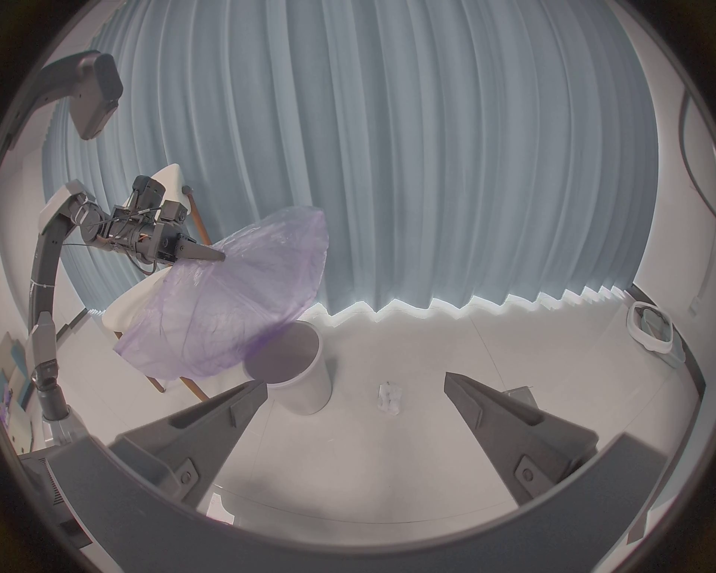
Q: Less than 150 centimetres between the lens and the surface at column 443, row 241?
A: Yes.
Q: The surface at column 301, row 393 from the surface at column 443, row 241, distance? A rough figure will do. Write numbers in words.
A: Seventy centimetres.
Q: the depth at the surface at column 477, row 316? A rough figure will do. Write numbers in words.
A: Eighty-one centimetres.
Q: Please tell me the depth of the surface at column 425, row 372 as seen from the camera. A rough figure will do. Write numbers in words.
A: Sixty-two centimetres.
